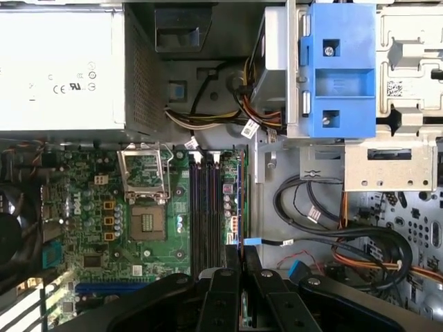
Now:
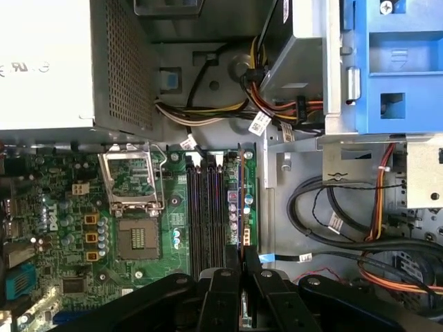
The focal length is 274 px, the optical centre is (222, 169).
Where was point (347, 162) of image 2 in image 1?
[320, 162]
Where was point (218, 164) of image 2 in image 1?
[215, 162]
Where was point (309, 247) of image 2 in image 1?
[292, 235]
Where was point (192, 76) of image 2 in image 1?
[196, 88]
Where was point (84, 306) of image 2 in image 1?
[100, 278]
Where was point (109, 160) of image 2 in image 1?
[125, 156]
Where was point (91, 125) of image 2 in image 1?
[122, 128]
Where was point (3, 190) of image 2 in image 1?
[39, 179]
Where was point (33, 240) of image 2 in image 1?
[61, 221]
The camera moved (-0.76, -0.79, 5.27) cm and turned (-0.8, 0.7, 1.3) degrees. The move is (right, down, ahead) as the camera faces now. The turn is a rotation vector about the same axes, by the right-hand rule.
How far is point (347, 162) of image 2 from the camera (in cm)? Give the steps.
In image 1: (320, 162)
Lens distortion: small
Corrected for the turn = (320, 162) rotated by (0.8, -0.7, -1.3) degrees = (316, 156)
Parallax in x = 316 - 347 = -31 px
Pixels from centre = 316 - 222 = 94 px
Depth = (focal length * move right - pixels from centre * move ahead) / parallax = (274 * (-0.76) - 94 * 5.27) / (-31) = (-208.24 - 495.38) / (-31) = -703.62 / (-31) = 22.7 cm
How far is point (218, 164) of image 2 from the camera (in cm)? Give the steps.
In image 1: (215, 162)
Lens distortion: small
Corrected for the turn = (215, 162) rotated by (0.8, -0.7, -1.3) degrees = (211, 158)
Parallax in x = 211 - 218 = -7 px, too small to triangulate
Estimated depth ≈ 25.6 cm
